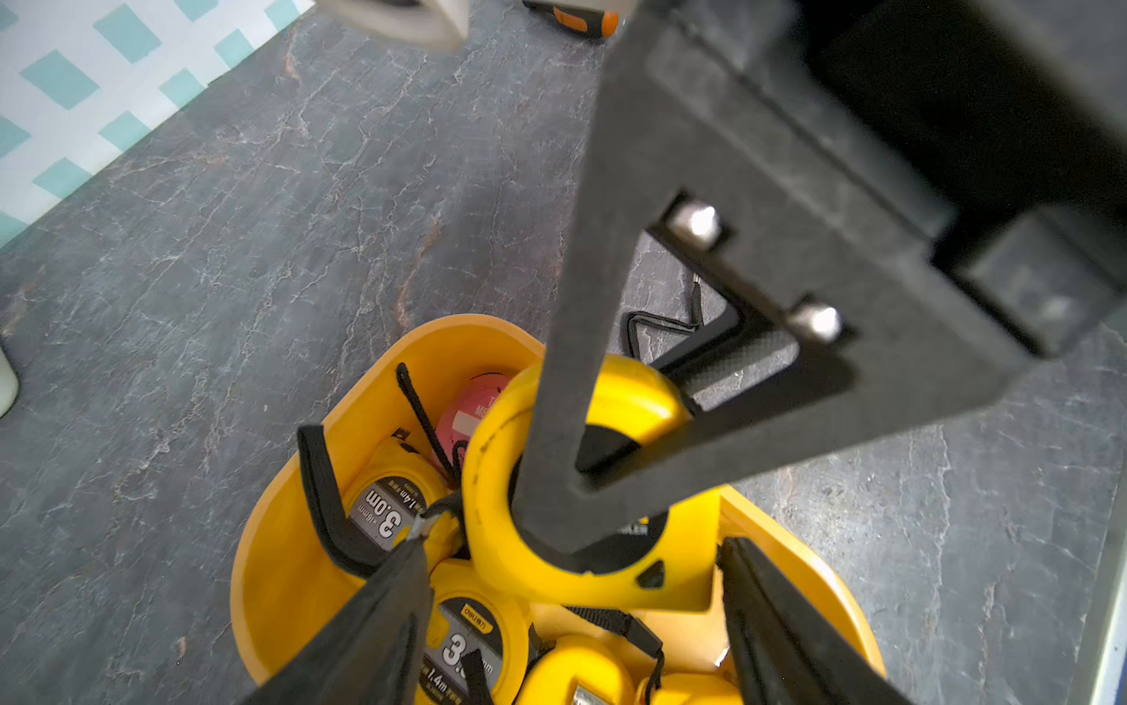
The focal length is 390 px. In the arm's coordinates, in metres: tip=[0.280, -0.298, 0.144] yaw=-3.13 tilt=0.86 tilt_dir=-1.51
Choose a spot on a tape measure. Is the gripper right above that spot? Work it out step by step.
Tape measure: pixel (647, 568)
Spot straight below the gripper: (569, 564)
Gap right in the picture ≈ 0.017 m
Gap up in the picture ≈ 0.001 m
Picture right, in the arm's axes = (cos(yaw), sin(yaw)) = (cos(-3.13), sin(-3.13)) = (-1.000, -0.012)
Picture up, in the arm's axes = (-sin(yaw), cos(yaw)) = (0.012, -1.000)
Move = gap right · picture right + gap up · picture up = 0.017 · (-1.000, -0.012) + 0.001 · (0.012, -1.000) = (-0.017, -0.001) m
New position = tip + move = (0.280, -0.298) + (-0.017, -0.001) = (0.263, -0.299) m
Length of the move = √((-0.017)² + (-0.001)²) = 0.017 m
Lined up (within 0.02 m)? 0.017 < 0.02, so yes
